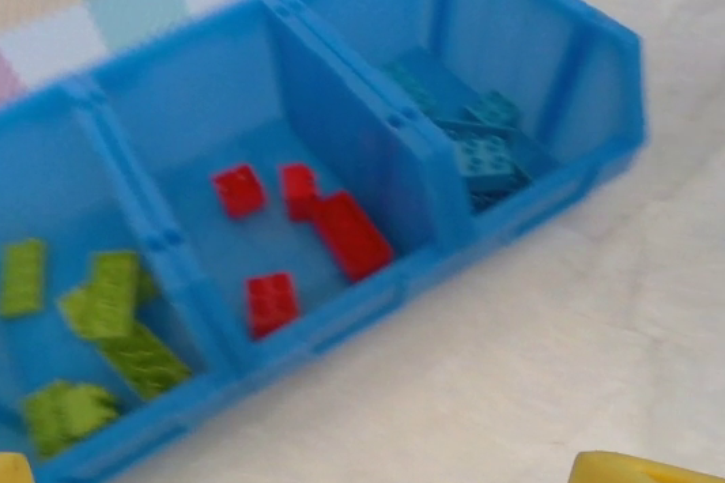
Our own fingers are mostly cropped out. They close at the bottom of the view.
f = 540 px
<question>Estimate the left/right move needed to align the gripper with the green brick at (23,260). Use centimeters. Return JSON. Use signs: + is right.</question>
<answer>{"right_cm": -21.2}</answer>
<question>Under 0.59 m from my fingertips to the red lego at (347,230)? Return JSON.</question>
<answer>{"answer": true}</answer>
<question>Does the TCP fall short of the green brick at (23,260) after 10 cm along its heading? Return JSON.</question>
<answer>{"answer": true}</answer>
